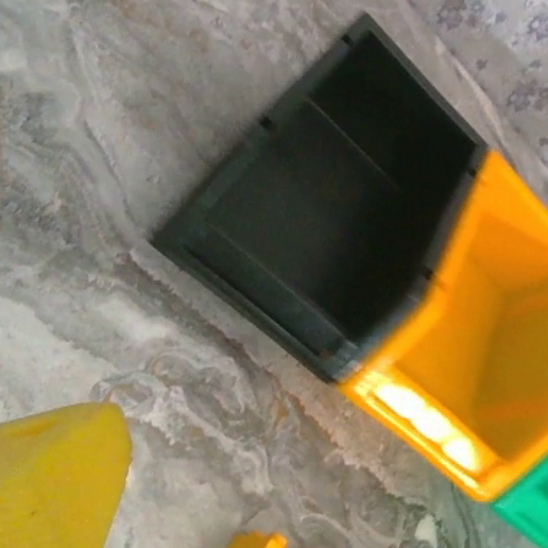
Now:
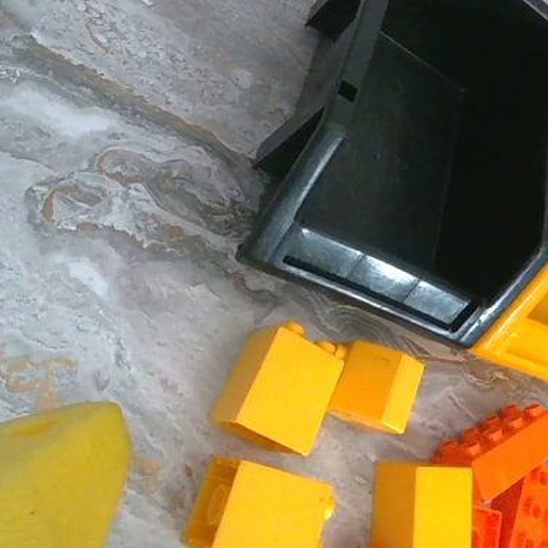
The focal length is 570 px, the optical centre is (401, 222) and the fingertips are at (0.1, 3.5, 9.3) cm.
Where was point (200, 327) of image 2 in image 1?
[198, 523]
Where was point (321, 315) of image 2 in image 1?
[296, 522]
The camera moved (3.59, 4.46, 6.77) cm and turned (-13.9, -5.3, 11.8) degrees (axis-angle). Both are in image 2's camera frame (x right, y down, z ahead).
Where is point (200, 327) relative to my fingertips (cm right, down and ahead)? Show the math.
Same point in image 1: (198, 523)
Lens distortion: small
Corrected for the turn = (198, 523) rotated by (13.9, 5.3, -11.8) degrees = (316, 385)
Shift in x = 316 - 200 = 116 px
Pixels from centre = 316 - 401 = -85 px
Depth = (focal length * move right - pixels from centre * move ahead) / shift = (570 * 3.59 - (-85) * 6.77) / 116 = (2046.3 - (-575.45)) / 116 = 2621.75 / 116 = 22.6 cm
Right of the camera = (x - centre x) * depth / focal length = (200 - 401) * 22.6 / 570 = -8.0 cm
Down from the camera = (y - centre y) * depth / focal length = (327 - 222) * 22.6 / 570 = 4.2 cm
Offset = (right, down, depth) - fingertips = (-8.0, 4.2, 22.6) - (0.1, 3.5, 9.3) = (-8.1, 0.7, 13.3) cm
Is that point where the fingertips would close? no
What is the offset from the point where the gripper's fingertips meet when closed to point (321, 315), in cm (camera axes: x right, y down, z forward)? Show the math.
Same point in image 1: (296, 522)
Lens distortion: small
Corrected for the turn = (296, 522) rotated by (13.9, 5.3, -11.8) degrees = (400, 370)
Shift in x = 400 - 321 = 79 px
Pixels from centre = 400 - 401 = -1 px
Depth = (focal length * move right - pixels from centre * move ahead) / shift = (570 * 3.59 - (-1) * 6.77) / 79 = (2046.3 - (-6.77)) / 79 = 2053.07 / 79 = 26.0 cm
Right of the camera = (x - centre x) * depth / focal length = (321 - 401) * 26.0 / 570 = -3.6 cm
Down from the camera = (y - centre y) * depth / focal length = (315 - 222) * 26.0 / 570 = 4.2 cm
Offset = (right, down, depth) - fingertips = (-3.6, 4.2, 26.0) - (0.1, 3.5, 9.3) = (-3.7, 0.7, 16.7) cm
Is that point where the fingertips would close? no
